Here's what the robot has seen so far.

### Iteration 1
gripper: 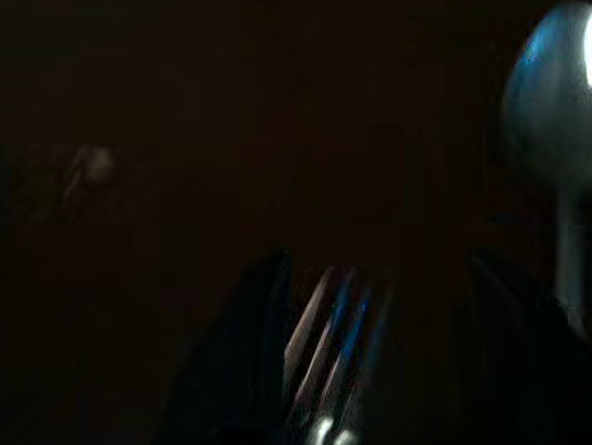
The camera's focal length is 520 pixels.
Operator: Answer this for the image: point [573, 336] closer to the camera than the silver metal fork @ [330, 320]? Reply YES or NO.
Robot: YES

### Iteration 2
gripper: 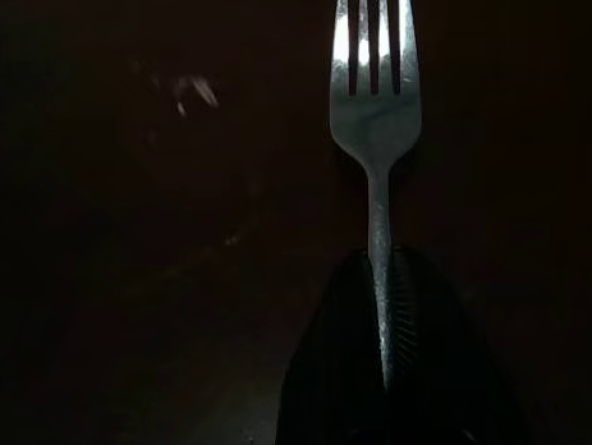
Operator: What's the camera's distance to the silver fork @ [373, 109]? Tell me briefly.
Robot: Approximately 4.5 in.
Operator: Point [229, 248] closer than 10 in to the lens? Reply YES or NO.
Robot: YES
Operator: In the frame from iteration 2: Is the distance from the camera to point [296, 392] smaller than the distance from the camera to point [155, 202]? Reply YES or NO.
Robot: YES
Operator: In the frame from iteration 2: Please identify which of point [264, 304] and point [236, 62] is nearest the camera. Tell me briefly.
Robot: Going with point [264, 304].
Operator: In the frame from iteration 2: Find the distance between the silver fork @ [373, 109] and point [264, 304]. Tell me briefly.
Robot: ~2.0 in
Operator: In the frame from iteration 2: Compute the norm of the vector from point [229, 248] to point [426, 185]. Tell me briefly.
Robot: Approximately 2.0 in.
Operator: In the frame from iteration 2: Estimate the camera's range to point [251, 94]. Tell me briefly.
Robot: 5.4 in.
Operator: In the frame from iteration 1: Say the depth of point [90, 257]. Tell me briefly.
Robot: The depth is 5.7 in.
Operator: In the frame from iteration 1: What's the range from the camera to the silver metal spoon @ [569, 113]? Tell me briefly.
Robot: 4.9 in from the camera.
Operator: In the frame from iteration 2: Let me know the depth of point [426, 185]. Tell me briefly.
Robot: It's about 4.8 in away.
